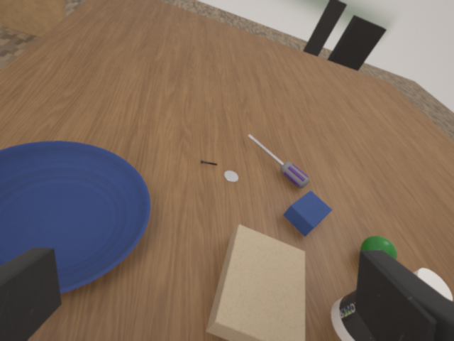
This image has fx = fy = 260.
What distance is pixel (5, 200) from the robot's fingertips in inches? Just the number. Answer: 10.1
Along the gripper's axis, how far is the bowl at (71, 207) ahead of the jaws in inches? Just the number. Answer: 6.6
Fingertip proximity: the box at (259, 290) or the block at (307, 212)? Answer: box
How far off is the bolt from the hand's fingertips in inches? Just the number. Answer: 11.7
